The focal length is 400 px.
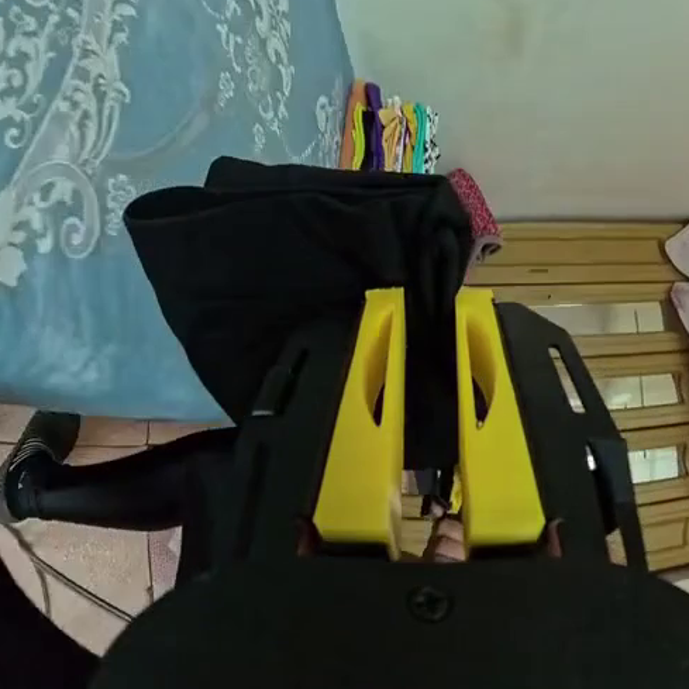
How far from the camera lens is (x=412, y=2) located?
110.8 centimetres

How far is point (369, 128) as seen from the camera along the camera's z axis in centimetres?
137.6

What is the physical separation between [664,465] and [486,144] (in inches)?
103.10

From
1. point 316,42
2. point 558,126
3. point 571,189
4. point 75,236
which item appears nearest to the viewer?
point 75,236

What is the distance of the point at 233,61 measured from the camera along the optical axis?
26.12 inches

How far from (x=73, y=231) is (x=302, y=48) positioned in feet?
3.04

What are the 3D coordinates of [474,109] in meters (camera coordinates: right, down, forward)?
(0.590, -1.137, 1.627)

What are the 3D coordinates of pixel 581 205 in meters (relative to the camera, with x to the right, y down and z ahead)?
(1.604, -0.954, 2.279)

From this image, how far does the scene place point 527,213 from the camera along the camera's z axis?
8.188ft

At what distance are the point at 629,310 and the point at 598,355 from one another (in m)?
0.44

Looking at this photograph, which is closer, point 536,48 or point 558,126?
point 536,48

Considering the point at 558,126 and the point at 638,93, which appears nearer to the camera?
the point at 638,93

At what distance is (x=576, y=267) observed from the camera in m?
2.38

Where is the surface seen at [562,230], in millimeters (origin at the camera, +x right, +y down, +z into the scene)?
(1541, -808, 2454)

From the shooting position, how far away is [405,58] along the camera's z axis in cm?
139.0

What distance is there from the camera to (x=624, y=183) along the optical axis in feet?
6.44

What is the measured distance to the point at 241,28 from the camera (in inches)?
25.94

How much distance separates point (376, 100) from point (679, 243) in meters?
2.50

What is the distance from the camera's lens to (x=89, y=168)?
0.40m

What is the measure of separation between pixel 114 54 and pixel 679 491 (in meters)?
3.64

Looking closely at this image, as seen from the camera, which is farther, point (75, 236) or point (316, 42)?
point (316, 42)

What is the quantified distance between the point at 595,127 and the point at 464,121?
710 mm

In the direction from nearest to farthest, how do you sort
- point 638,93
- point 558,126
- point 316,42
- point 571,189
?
point 316,42
point 638,93
point 558,126
point 571,189
